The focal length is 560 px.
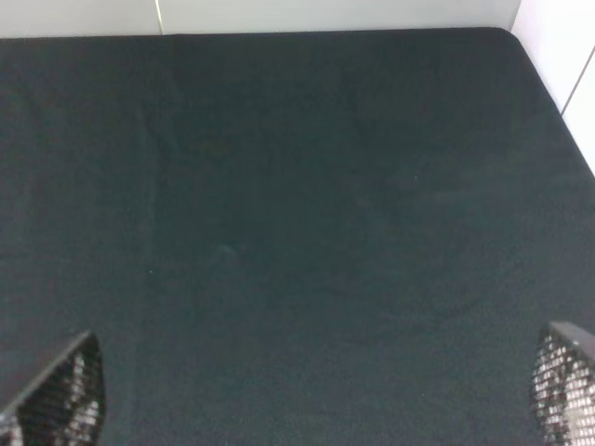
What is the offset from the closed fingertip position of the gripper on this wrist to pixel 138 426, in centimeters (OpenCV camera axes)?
(-10.3, 9.5, 23.5)

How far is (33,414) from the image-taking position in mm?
97

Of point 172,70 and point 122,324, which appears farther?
point 172,70

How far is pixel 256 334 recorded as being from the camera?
0.40m

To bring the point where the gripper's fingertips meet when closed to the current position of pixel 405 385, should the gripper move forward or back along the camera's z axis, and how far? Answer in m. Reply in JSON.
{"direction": "forward", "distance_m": 0.255}

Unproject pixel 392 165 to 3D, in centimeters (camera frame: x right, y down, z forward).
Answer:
(8.9, -5.5, 51.1)

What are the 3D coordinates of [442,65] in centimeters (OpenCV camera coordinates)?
(16.1, -17.5, 61.4)

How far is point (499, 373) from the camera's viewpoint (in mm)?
381

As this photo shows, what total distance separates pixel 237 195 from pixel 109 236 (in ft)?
0.36

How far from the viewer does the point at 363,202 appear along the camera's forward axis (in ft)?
1.58

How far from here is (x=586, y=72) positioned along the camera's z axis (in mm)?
530

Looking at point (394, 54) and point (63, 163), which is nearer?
point (63, 163)

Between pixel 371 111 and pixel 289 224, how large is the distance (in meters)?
0.17

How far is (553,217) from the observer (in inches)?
18.58

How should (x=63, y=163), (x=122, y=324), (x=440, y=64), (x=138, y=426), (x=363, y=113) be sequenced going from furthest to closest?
(x=440, y=64)
(x=363, y=113)
(x=63, y=163)
(x=122, y=324)
(x=138, y=426)

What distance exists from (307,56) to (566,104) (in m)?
0.27

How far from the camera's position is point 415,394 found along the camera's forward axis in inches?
14.57

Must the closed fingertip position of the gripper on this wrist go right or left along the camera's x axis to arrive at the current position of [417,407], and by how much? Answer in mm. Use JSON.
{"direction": "right", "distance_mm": 75}

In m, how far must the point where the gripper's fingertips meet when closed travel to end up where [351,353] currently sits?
0.28

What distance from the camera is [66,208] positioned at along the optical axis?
0.47 meters

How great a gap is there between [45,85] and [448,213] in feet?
1.38

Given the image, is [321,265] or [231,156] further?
[231,156]

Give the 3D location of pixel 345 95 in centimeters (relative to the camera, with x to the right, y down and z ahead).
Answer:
(5.2, -13.5, 57.7)

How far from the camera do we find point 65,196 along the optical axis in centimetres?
47.9

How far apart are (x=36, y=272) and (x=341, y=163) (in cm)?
26.9

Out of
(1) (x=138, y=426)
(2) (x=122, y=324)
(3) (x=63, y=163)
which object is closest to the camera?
(1) (x=138, y=426)

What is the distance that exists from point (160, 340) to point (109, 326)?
1.54 inches
